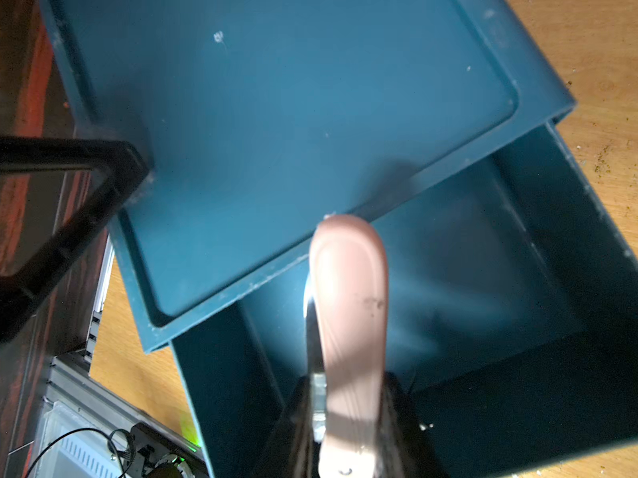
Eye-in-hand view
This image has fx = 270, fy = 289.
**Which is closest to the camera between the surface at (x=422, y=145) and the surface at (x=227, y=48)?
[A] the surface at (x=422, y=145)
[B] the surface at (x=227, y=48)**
[A] the surface at (x=422, y=145)

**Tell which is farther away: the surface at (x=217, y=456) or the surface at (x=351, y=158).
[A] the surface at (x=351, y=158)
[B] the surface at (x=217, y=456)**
[B] the surface at (x=217, y=456)

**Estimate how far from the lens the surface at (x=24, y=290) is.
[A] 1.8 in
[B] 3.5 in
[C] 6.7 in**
[B] 3.5 in

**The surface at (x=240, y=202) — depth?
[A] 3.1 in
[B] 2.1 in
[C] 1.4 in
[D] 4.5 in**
[D] 4.5 in

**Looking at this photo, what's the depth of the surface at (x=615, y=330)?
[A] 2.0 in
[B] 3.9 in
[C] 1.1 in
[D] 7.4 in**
[B] 3.9 in

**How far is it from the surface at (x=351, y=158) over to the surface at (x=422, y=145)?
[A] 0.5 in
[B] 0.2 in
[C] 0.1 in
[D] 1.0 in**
[D] 1.0 in

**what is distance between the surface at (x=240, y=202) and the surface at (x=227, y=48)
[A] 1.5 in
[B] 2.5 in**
[B] 2.5 in

